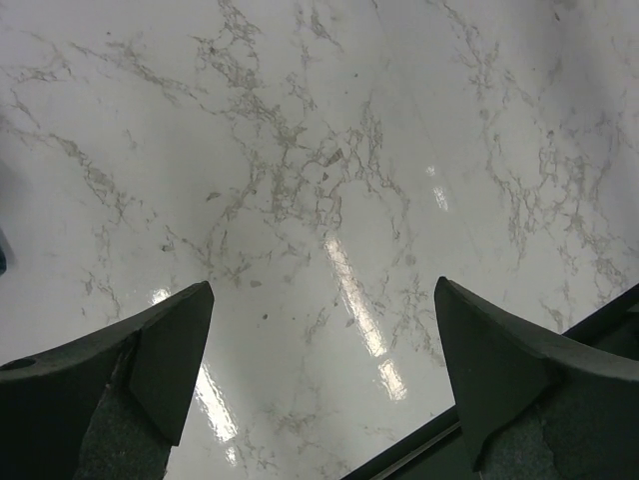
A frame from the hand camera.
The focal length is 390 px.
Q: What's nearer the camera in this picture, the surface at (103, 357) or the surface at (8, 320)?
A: The surface at (103, 357), I think.
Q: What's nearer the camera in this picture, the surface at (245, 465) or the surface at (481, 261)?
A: The surface at (245, 465), I think.
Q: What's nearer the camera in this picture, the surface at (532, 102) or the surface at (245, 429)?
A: The surface at (245, 429), I think.
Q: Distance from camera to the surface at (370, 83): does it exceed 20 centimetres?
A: Yes.
